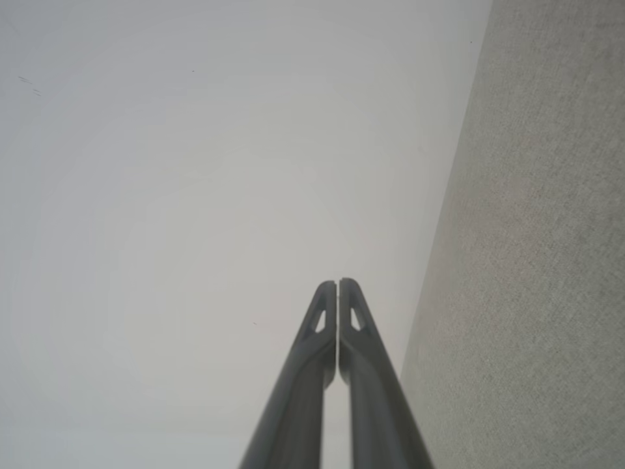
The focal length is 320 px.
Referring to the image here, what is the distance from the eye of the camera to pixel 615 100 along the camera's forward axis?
14.2cm

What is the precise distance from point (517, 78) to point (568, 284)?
0.161 m

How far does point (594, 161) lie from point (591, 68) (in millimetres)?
51

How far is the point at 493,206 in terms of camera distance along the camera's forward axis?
10.19 inches

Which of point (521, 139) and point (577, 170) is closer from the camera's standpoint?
point (577, 170)

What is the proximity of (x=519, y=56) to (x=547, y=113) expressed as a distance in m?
0.070

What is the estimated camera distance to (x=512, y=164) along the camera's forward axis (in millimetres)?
233

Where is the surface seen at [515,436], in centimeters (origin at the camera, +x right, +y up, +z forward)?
(14.4, -14.4, 21.7)

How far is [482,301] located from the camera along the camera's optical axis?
0.268 meters

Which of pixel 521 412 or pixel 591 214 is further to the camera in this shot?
pixel 521 412

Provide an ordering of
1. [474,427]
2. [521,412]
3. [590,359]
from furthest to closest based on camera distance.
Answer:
[474,427] > [521,412] > [590,359]

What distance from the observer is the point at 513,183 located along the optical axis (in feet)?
0.754

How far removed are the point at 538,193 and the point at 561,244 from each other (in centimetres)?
4.0

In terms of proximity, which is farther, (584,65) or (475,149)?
(475,149)

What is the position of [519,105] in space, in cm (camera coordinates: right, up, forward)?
(15.4, 9.6, 22.8)

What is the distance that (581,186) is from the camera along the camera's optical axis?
6.43 inches

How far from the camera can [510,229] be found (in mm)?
232

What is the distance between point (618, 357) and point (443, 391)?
25.3 centimetres

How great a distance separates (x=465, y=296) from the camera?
0.305m

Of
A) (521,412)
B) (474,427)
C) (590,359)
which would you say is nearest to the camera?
(590,359)

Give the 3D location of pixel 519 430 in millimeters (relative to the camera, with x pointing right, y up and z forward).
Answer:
(144, -137, 212)

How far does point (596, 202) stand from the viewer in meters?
0.153

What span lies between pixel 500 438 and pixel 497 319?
0.090 metres
